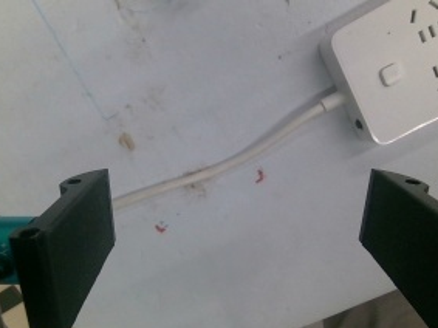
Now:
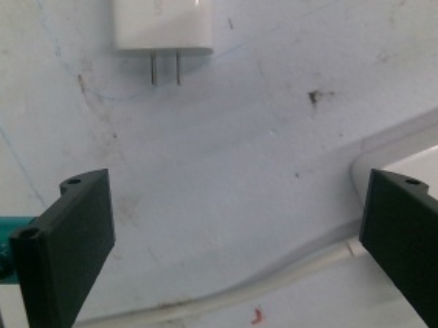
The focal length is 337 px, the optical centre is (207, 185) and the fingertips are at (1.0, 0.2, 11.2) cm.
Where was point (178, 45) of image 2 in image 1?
out of view
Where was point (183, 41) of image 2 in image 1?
out of view
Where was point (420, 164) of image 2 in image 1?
[363, 26]
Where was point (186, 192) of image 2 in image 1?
[199, 79]
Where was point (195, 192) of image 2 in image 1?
[206, 78]
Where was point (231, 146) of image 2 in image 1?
[229, 40]
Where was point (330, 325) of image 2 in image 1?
[316, 178]
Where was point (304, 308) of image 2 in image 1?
[295, 165]
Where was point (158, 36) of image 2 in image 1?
out of view
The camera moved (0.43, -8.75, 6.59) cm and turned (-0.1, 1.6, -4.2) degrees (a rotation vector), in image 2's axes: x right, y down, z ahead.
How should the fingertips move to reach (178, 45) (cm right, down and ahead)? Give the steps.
In image 1: out of view, so can't triangulate
Estimated depth ≈ 15.3 cm
Right of the camera = (x - centre x) * depth / focal length = (178 - 207) * 15.3 / 337 = -1.3 cm
Down from the camera = (y - centre y) * depth / focal length = (45 - 185) * 15.3 / 337 = -6.4 cm
Offset = (right, down, depth) - fingertips = (-1.3, -6.4, 15.3) - (1.0, 0.2, 11.2) = (-2.3, -6.6, 4.1) cm
Is that point where the fingertips would close? no
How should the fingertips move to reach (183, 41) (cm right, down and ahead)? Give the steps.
In image 1: out of view, so can't triangulate
Estimated depth ≈ 15.2 cm
Right of the camera = (x - centre x) * depth / focal length = (183 - 207) * 15.2 / 337 = -1.1 cm
Down from the camera = (y - centre y) * depth / focal length = (41 - 185) * 15.2 / 337 = -6.5 cm
Offset = (right, down, depth) - fingertips = (-1.1, -6.5, 15.2) - (1.0, 0.2, 11.2) = (-2.1, -6.7, 4.0) cm
Is that point where the fingertips would close? no
